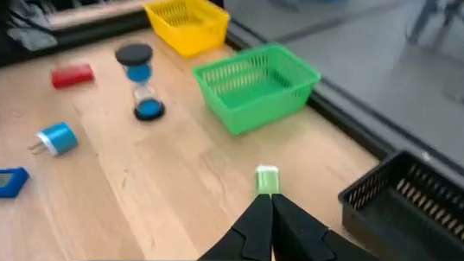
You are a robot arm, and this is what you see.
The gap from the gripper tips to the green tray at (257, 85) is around 37.7 centimeters.
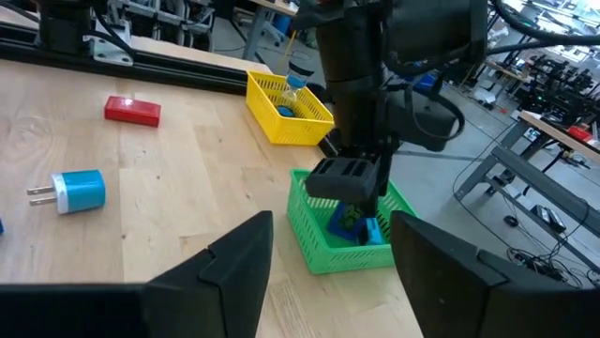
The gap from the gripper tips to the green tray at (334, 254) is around 18.9 centimeters.
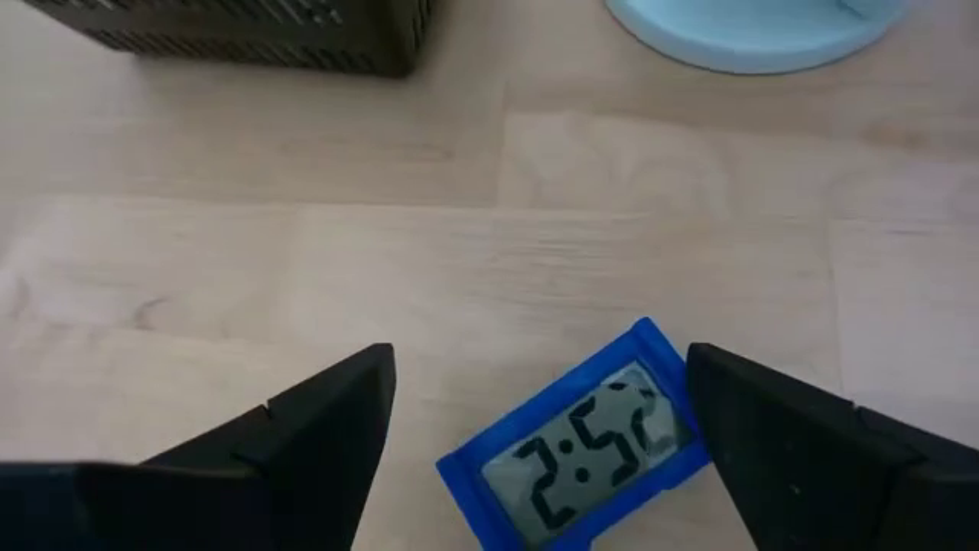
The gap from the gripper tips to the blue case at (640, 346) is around 2.5 centimeters.
